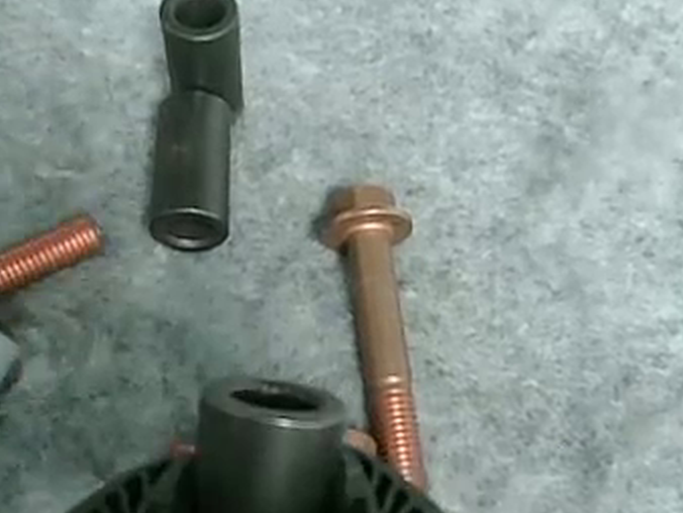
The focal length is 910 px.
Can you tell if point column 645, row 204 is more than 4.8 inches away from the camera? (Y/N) Y
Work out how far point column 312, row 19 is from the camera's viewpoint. About 9.7 inches from the camera.
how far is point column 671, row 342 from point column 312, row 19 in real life Looks like 4.8 inches.
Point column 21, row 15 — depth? The depth is 9.4 inches.
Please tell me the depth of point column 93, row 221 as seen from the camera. It's 7.9 inches away.
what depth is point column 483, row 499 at Approximately 7.2 inches.
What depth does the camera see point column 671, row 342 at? 8.1 inches or so.
